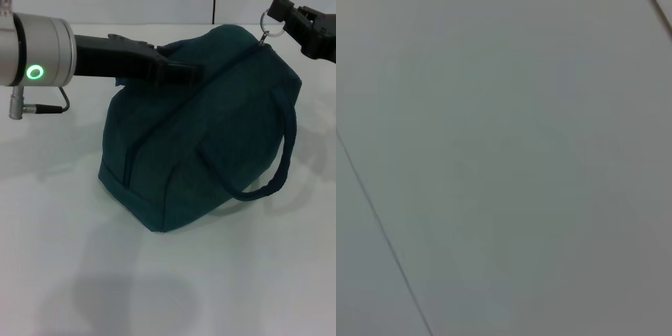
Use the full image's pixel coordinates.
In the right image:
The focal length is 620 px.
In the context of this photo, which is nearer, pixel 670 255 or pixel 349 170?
pixel 670 255

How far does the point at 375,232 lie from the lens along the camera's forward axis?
61.6 centimetres

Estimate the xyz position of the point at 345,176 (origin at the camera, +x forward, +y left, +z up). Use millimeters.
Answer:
(629, 162, -8)

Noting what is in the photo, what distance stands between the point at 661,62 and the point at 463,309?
27.3 centimetres

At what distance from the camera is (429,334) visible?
586 millimetres

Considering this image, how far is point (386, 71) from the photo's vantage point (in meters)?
0.537

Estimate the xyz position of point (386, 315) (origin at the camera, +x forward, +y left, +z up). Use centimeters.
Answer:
(64.0, 12.3, -15.3)

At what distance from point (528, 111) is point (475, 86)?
52 mm

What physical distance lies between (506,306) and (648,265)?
138 millimetres

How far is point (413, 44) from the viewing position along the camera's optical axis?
50.8 cm

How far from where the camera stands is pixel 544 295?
1.544 ft

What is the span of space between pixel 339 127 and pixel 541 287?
26.7cm

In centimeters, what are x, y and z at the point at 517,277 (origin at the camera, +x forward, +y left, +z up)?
(48.5, -1.1, -8.5)

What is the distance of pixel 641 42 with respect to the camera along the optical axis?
38.6 cm

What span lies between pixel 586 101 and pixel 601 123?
0.058ft

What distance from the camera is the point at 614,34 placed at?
1.298 feet

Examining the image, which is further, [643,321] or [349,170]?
[349,170]

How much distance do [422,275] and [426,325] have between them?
5.3cm

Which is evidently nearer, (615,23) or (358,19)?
(615,23)

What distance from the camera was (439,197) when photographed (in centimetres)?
52.7

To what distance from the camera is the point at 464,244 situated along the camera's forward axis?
51.9 centimetres
